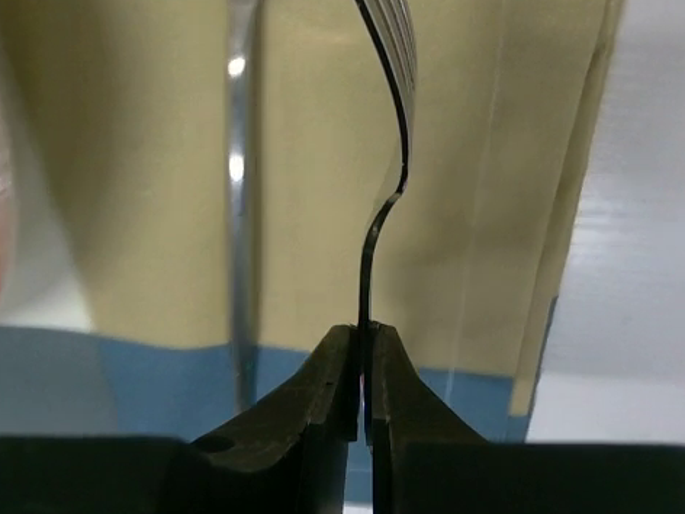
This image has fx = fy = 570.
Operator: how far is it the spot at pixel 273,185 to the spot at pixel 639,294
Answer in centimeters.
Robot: 11.1 cm
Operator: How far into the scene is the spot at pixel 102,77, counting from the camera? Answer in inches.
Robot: 5.9 in
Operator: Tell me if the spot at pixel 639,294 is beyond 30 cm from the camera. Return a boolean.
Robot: false
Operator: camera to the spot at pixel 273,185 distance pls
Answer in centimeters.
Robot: 15.9 cm
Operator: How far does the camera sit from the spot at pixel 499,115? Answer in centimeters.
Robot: 13.9 cm
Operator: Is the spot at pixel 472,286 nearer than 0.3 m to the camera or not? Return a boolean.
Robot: true
